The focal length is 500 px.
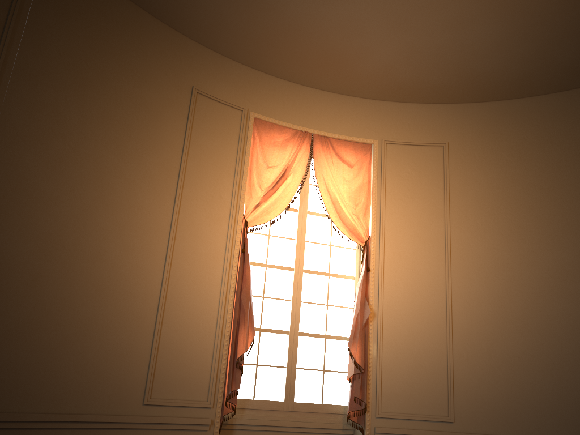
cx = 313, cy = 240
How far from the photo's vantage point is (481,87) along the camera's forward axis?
519 centimetres

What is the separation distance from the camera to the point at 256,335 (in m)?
4.68

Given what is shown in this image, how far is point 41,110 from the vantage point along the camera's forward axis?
11.6ft

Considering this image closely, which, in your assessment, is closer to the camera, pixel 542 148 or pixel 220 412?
pixel 220 412

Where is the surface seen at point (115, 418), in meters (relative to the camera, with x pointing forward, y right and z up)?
(3.62, -1.42, -1.28)

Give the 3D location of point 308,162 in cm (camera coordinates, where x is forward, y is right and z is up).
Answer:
(515, -4, 80)

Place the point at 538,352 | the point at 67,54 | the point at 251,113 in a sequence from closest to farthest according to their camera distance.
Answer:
the point at 67,54, the point at 538,352, the point at 251,113

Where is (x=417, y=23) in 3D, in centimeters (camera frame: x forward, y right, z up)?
(438, 91, 189)

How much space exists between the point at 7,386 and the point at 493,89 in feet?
16.3

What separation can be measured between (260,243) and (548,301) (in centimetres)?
276

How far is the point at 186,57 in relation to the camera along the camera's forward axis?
15.4 ft

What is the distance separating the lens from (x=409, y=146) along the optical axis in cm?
537

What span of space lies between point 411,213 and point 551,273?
1.42m

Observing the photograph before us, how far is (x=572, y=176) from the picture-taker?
192 inches

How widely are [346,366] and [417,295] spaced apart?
3.19ft

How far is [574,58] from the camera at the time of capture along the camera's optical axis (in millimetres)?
4686

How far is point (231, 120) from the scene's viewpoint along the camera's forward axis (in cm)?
485

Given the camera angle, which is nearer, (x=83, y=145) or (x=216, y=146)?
(x=83, y=145)

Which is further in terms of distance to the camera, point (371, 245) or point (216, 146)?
point (371, 245)

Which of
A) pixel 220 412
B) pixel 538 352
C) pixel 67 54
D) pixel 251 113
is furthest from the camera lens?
pixel 251 113

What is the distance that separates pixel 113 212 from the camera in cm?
392

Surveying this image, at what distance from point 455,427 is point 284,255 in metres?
2.23

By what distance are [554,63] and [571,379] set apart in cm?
291
